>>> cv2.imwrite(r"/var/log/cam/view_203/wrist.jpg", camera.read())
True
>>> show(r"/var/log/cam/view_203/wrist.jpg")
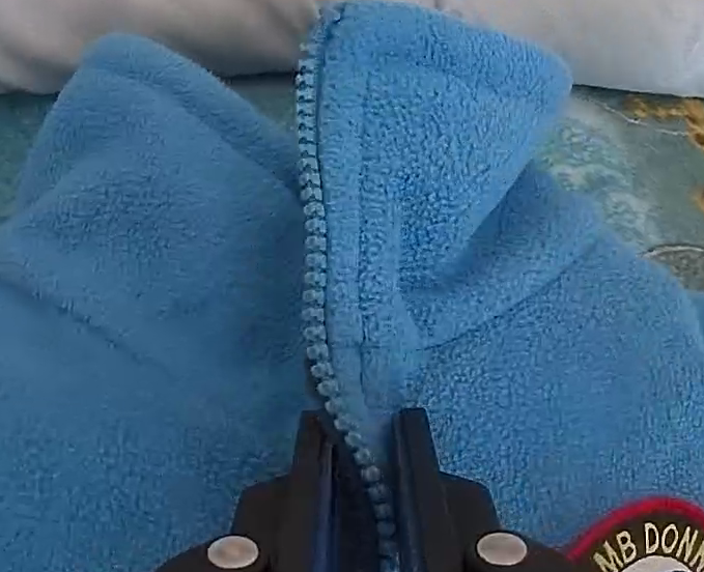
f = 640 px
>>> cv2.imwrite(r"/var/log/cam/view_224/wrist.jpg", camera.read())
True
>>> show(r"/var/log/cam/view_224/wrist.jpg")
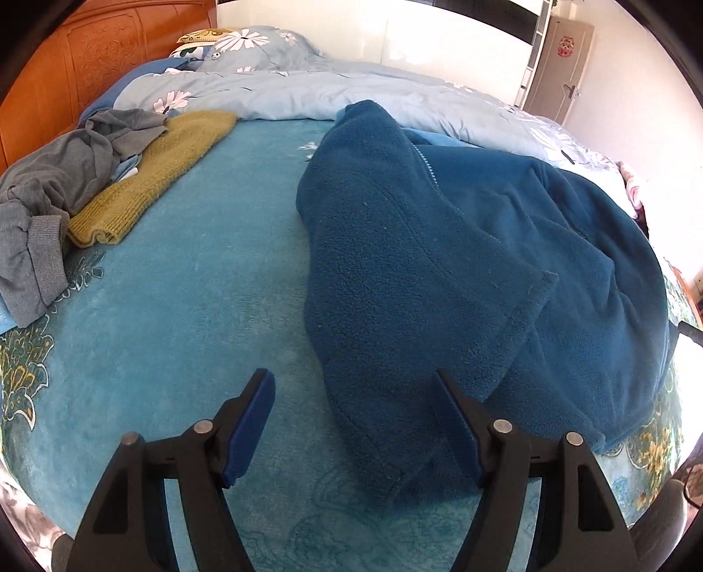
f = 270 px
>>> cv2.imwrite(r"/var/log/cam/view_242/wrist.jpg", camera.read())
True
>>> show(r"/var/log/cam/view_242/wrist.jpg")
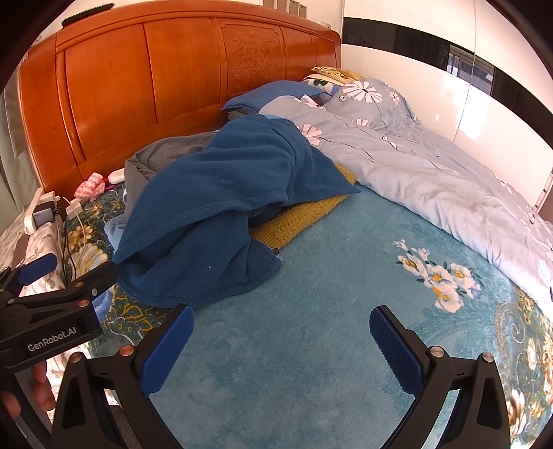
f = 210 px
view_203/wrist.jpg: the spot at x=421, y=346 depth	13.4 cm.
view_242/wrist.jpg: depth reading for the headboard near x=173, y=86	47.6 cm.
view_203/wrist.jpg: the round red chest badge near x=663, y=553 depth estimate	12.5 cm.
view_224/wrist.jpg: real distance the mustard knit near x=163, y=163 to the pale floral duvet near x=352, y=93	37.0 cm.
